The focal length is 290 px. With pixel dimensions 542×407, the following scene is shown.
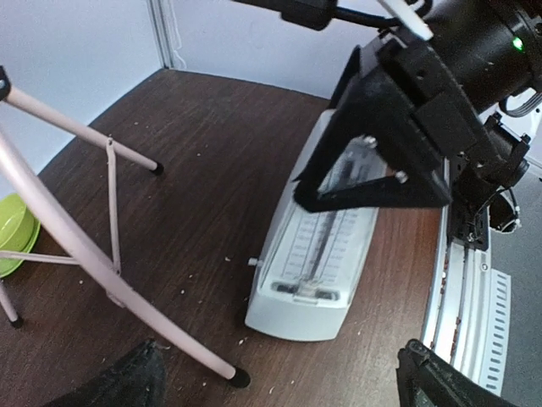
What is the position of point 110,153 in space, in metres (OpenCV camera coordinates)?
(-0.181, -0.063, 0.268)

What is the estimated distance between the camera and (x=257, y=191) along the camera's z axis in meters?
0.402

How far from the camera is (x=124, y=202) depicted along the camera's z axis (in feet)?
1.282

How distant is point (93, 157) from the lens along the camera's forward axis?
1.492 feet

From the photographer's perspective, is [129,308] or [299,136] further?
[299,136]

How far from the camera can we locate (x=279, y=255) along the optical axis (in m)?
0.225

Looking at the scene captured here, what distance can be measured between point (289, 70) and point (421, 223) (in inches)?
17.83

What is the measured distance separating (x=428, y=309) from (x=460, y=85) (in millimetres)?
281

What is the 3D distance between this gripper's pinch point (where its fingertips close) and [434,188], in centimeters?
9.6

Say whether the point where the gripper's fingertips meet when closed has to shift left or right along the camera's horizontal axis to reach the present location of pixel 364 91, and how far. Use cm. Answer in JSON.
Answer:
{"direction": "right", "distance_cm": 3.3}

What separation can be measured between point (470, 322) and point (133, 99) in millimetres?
752

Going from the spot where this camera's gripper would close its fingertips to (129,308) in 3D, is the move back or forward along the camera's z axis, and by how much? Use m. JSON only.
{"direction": "forward", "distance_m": 0.078}

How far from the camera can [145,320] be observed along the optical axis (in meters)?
0.180

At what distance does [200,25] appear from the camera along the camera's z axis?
59.0cm

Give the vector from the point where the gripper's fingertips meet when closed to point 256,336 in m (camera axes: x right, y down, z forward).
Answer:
(-0.025, 0.079, 0.192)

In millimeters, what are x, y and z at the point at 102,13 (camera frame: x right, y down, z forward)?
(-390, -442, 446)

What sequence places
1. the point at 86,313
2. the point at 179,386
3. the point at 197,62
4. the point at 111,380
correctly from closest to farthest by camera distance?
the point at 111,380 < the point at 179,386 < the point at 86,313 < the point at 197,62

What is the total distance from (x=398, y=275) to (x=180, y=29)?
0.750 meters

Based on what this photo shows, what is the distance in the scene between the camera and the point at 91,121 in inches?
20.72

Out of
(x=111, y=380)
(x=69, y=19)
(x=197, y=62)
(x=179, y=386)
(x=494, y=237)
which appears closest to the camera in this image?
(x=111, y=380)

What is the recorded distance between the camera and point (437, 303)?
30.1 cm

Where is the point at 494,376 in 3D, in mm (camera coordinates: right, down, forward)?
(260, 196, 235)

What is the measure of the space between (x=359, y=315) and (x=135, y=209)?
1.091 ft

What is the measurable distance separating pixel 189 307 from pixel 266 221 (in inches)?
5.75

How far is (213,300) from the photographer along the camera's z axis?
30.8 cm

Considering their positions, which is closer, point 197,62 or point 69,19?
point 69,19

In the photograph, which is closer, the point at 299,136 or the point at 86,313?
the point at 86,313
